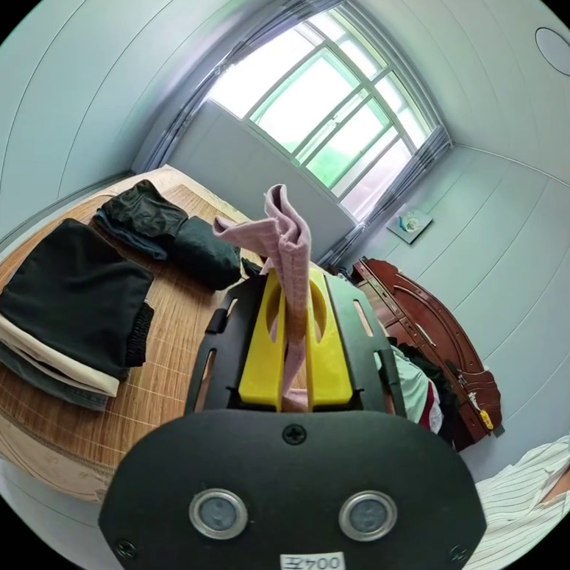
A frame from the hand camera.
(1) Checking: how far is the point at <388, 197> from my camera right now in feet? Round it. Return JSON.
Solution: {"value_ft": 9}
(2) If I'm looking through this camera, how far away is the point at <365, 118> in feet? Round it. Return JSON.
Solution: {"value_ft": 7}
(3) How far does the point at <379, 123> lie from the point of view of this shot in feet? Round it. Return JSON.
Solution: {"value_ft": 7}
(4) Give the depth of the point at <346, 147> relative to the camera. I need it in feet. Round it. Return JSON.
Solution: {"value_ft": 8}
